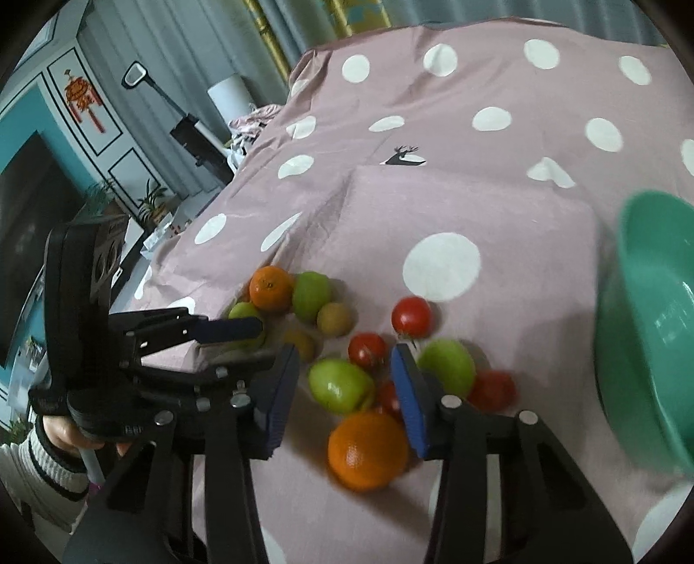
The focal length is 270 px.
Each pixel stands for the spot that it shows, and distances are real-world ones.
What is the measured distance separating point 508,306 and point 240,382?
0.600 ft

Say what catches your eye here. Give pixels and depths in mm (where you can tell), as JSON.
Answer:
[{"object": "green fruit", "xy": [341, 386], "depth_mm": 154}, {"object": "striped sleeve", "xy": [48, 460]}]

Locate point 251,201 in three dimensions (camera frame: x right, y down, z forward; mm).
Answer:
(-167, -141, 422)

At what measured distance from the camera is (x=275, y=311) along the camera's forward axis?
23.9 cm

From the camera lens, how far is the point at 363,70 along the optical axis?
1.448ft

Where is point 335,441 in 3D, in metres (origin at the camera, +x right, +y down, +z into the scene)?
(-0.007, 0.087, 0.128)

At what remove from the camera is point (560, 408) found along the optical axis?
0.325 feet

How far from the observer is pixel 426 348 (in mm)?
151

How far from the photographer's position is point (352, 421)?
13.3 cm

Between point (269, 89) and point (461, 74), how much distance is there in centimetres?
100.8

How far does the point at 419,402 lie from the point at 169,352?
12.16 inches

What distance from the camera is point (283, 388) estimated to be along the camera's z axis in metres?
0.089

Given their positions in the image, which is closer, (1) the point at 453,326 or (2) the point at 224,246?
(1) the point at 453,326

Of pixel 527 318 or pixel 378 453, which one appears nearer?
pixel 378 453

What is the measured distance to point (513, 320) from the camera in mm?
158

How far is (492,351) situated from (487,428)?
0.110 metres

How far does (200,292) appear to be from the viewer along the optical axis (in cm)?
31.2

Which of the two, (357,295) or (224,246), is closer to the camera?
(357,295)
